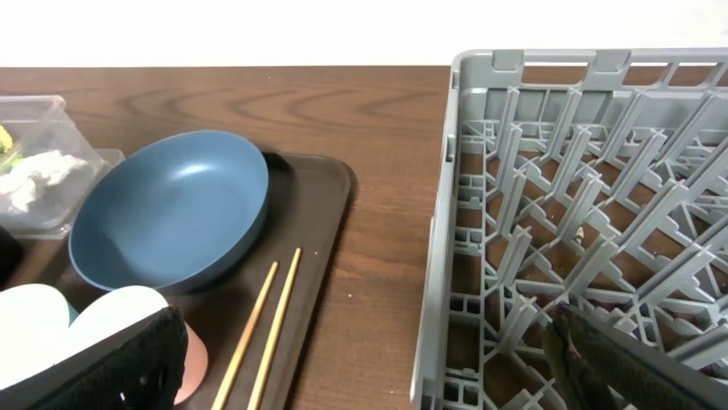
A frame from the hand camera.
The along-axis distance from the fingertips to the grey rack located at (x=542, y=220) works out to 236 mm.
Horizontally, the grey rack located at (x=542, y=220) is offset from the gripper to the right.
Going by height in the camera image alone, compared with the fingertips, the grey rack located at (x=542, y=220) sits higher.
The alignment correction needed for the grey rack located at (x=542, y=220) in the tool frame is 168 mm right and 86 mm down.
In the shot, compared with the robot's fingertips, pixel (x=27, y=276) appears higher.
